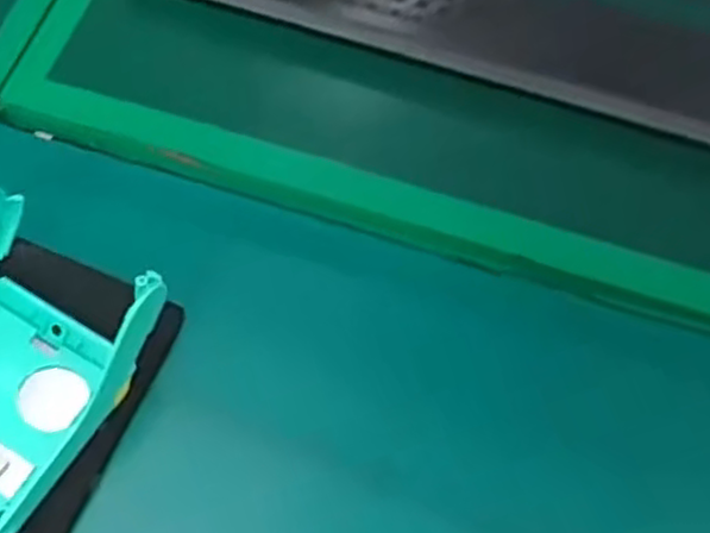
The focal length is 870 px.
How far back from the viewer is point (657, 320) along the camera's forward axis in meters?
0.396

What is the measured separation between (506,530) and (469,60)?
0.227 meters

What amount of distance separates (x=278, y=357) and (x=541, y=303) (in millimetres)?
113

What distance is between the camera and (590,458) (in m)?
0.392

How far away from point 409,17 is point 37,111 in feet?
0.645

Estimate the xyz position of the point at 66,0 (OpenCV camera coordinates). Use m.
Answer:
(-0.152, -0.140, 0.442)

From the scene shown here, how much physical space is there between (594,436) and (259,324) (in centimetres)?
14.5

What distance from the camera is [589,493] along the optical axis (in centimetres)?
38.9

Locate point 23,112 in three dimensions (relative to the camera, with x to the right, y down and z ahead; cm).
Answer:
(-15.9, -7.5, 39.8)

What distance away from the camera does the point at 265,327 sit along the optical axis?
0.386m

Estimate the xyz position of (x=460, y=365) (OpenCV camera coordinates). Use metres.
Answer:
(0.042, 0.044, 0.397)

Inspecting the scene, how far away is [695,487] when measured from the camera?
38.7 cm

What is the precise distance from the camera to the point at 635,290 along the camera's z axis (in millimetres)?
401

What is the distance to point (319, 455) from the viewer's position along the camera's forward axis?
382mm

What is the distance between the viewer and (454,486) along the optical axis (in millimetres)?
385

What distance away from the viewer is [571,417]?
395mm
